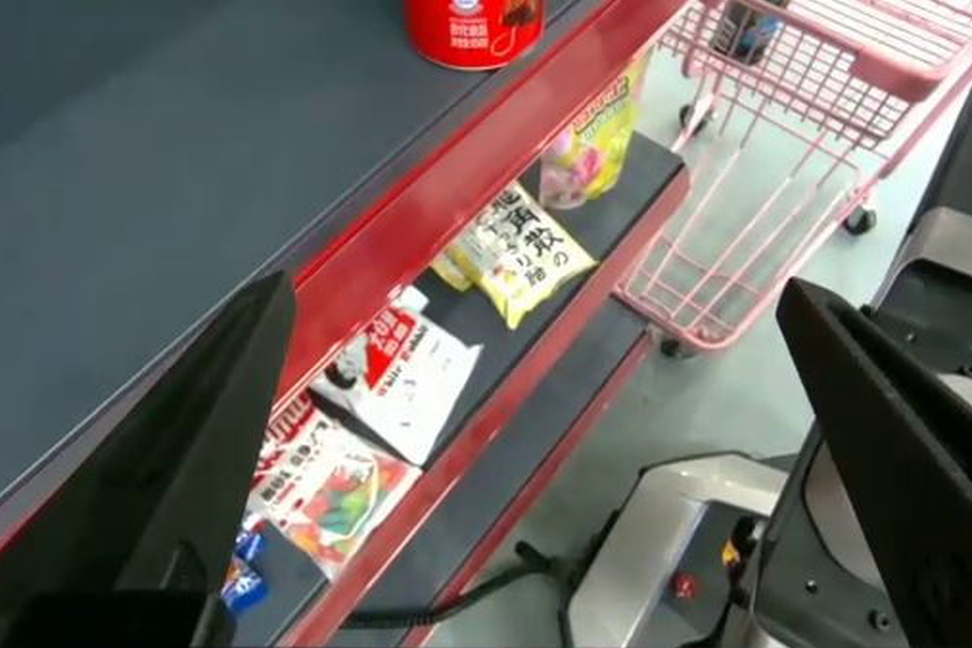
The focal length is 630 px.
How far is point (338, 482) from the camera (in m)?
0.588
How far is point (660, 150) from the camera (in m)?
0.808
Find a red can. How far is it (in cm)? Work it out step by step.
Location: (476, 8)
Edge pixels: (407, 20), (543, 20)
Span in the image = 543 - 407 = 136 px
Real span: about 5.9 cm
Distance = focal length * real span / span in the image = 630 * 5.9 / 136 = 27.3 cm
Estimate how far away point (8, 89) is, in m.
0.275
